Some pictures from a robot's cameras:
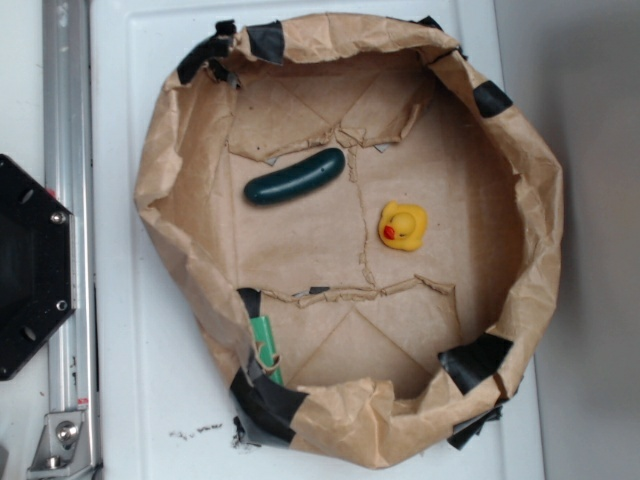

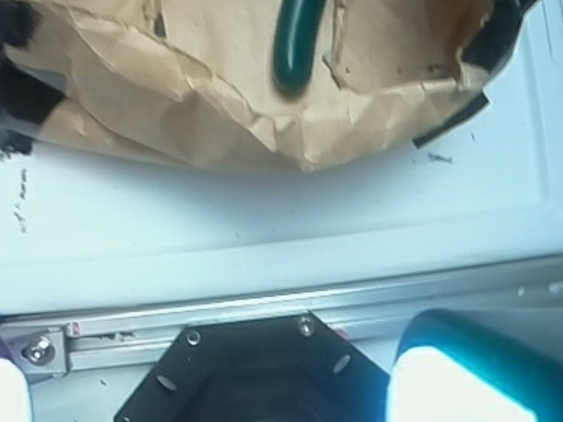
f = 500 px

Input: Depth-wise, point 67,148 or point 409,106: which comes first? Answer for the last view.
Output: point 409,106
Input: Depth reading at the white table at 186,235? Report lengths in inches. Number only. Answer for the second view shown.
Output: 11.1
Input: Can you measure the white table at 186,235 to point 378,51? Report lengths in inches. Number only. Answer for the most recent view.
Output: 6.0
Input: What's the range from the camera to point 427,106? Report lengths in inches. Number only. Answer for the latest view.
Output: 7.8
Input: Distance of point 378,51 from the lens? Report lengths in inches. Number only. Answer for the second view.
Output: 11.4
